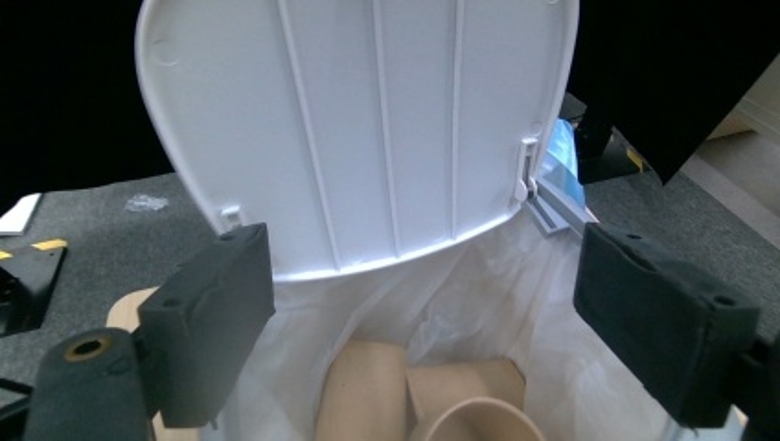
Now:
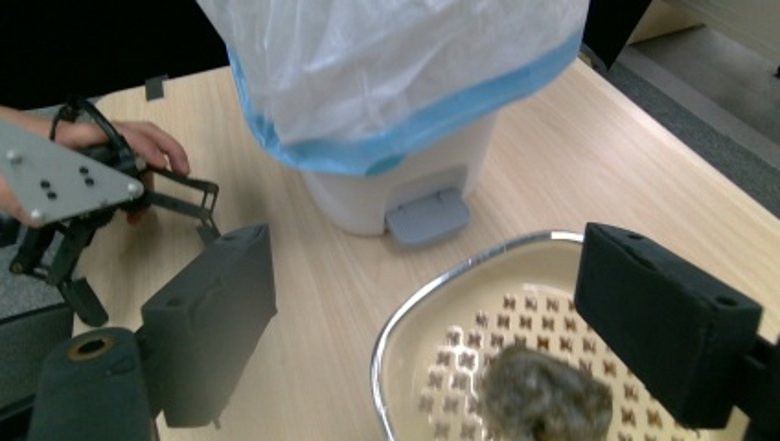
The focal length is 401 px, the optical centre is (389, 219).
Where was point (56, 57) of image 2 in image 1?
[105, 146]
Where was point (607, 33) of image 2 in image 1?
[664, 149]
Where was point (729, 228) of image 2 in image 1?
out of view
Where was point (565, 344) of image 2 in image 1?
out of view
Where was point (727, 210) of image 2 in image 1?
out of view
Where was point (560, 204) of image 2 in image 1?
out of view
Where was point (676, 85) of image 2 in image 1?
[738, 198]
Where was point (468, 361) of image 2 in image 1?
out of view
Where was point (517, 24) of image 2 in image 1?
out of view
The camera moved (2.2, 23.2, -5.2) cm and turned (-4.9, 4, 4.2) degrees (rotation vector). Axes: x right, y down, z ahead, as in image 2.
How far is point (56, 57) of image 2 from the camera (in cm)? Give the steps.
Same point in image 1: (105, 146)
Lens distortion: small
With the camera's turn undone = (105, 146) rotated by (4.9, -4, -4.2) degrees = (49, 129)
Shift in y = 129 - 57 = 72 px
Pixels from centre = 129 - 219 = -90 px
Depth = (focal length * move down - pixels from centre * move ahead) / shift = (401 * 23.2 - (-90) * (-5.2)) / 72 = (9303.2 - 468) / 72 = 8835.2 / 72 = 122.7 cm
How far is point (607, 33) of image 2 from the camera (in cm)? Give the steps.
Same point in image 1: (664, 149)
Lens distortion: small
With the camera's turn undone = (664, 149) rotated by (4.9, -4, -4.2) degrees = (623, 98)
Shift in y = 98 - 33 = 65 px
Pixels from centre = 98 - 219 = -121 px
Depth = (focal length * move down - pixels from centre * move ahead) / shift = (401 * 23.2 - (-121) * (-5.2)) / 65 = (9303.2 - 629.2) / 65 = 8674 / 65 = 133.4 cm
